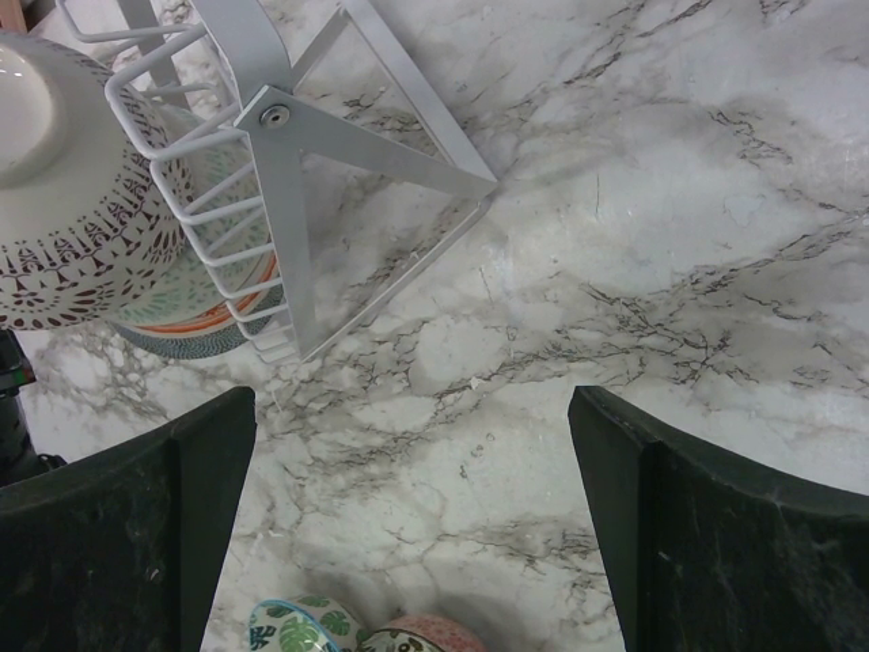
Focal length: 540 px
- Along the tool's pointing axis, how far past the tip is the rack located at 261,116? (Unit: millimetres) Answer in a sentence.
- Depth-wise, along the approach, the rack located at 261,116 lies in front of the fingers by 45 millimetres.
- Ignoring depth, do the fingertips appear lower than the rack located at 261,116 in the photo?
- Yes.
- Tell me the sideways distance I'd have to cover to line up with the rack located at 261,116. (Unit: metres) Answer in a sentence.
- The horizontal offset in the image from the tool tip to the rack located at 261,116 is 0.036 metres to the left.
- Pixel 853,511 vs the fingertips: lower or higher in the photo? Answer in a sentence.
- In the photo, pixel 853,511 appears lower than the fingertips.
